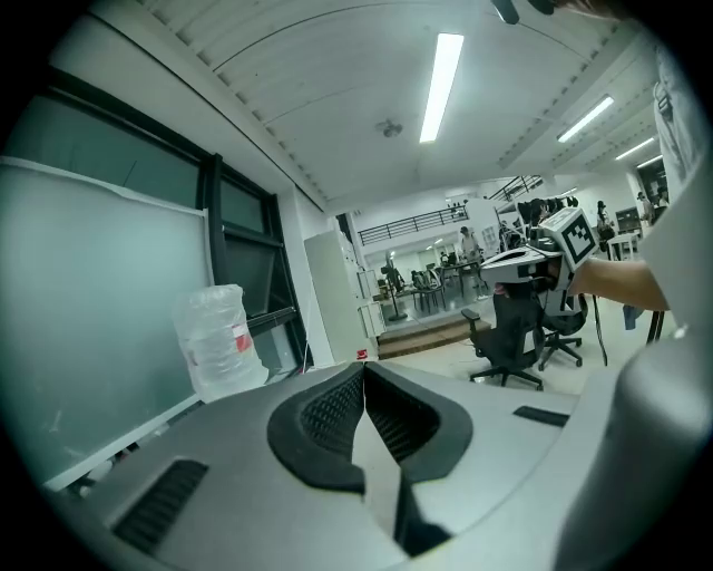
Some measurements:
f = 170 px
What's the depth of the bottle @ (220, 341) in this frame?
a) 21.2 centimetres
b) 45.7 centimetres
b)
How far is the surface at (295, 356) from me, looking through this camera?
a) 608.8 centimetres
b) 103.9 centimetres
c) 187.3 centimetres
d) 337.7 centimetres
c)
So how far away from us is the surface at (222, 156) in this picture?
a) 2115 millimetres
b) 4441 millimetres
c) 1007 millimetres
c)
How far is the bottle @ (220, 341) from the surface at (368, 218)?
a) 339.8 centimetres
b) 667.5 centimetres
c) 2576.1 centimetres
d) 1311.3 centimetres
b)
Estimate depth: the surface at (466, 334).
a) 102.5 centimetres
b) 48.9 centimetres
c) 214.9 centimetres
c)
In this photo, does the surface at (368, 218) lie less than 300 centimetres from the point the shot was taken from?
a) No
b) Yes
a)
